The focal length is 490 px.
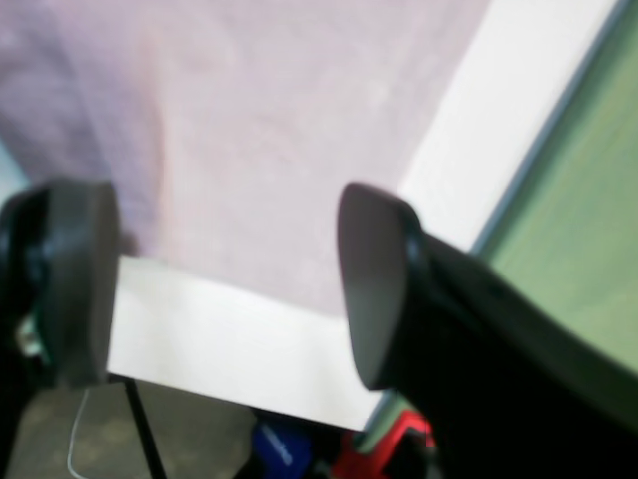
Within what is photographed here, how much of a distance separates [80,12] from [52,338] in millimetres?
103

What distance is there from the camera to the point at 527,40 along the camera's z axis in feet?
0.764

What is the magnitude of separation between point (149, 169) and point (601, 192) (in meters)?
0.244

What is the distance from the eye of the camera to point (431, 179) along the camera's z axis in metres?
0.229

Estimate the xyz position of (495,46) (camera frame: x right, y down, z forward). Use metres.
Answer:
(0.071, -0.080, 0.224)

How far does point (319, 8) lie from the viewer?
0.176 m

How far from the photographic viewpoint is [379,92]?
0.657 ft

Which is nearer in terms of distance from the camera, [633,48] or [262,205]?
[262,205]

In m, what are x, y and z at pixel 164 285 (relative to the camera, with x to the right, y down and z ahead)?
(-0.057, 0.017, 0.174)

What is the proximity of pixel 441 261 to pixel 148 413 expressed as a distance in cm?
105.5

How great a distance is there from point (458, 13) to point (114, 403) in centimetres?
97.5

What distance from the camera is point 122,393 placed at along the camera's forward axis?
0.950 m

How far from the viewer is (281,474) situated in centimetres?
30.0

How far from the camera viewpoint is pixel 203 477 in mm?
1128

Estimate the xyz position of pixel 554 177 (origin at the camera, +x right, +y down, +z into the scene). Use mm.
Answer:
(112, -30, 267)

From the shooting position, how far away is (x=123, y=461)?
994mm

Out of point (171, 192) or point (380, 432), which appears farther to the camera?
point (380, 432)

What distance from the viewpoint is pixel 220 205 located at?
0.580 feet

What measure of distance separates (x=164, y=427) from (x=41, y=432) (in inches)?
10.12

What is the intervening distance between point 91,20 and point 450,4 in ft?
0.451
